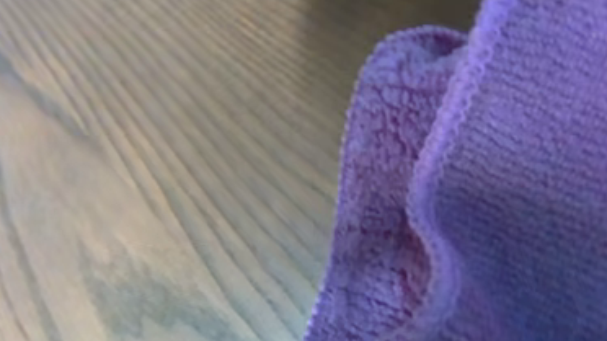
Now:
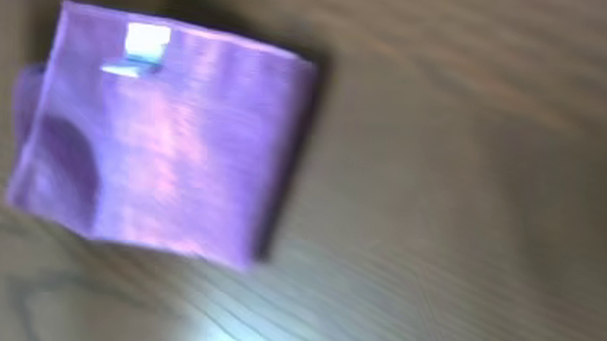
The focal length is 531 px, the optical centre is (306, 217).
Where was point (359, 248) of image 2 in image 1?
out of view
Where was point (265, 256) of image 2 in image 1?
out of view
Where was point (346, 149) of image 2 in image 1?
out of view
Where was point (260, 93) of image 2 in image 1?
out of view
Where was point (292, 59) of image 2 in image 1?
out of view
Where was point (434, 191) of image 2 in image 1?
out of view
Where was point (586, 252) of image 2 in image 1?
out of view
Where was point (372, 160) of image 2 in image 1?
out of view
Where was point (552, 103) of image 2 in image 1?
out of view
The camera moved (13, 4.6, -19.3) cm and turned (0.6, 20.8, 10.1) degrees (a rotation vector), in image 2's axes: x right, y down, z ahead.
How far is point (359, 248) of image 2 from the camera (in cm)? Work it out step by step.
Match in image 1: out of view, so can't triangulate
Depth ≈ 28.6 cm
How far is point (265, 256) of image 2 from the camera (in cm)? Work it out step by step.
Match in image 1: out of view, so can't triangulate
Depth ≈ 29.9 cm
